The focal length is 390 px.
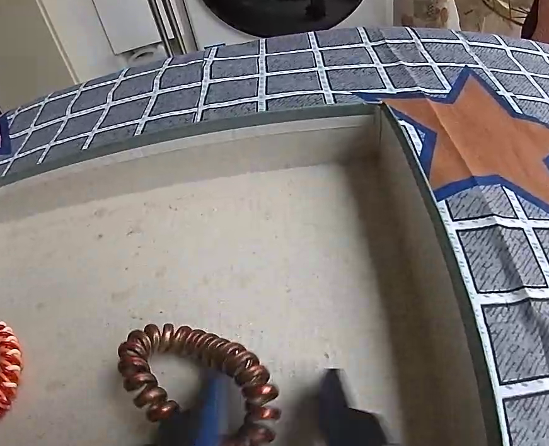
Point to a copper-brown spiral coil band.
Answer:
(201, 389)

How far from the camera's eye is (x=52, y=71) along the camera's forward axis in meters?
0.81

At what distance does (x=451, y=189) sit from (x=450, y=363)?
9.8 cm

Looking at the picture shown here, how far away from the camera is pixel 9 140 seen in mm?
300

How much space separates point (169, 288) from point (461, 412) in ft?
0.41

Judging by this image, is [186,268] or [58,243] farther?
[58,243]

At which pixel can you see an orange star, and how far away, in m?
[486, 145], 0.199 m

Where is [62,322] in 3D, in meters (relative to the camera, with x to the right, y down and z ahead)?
(-0.098, 0.043, 0.156)

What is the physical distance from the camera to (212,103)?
0.26 meters

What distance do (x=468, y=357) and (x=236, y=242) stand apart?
0.11 m

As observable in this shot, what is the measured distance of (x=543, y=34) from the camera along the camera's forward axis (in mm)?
524

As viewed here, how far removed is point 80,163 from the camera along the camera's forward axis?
7.45 inches

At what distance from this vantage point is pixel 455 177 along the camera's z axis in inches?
7.22

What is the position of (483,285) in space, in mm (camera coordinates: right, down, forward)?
(87, 23, 143)

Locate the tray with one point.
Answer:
[214,232]

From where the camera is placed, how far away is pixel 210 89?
0.27 meters

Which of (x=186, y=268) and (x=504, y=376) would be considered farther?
(x=186, y=268)

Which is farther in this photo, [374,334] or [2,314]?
[2,314]

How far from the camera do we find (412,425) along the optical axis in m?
0.11

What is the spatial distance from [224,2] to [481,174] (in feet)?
3.41
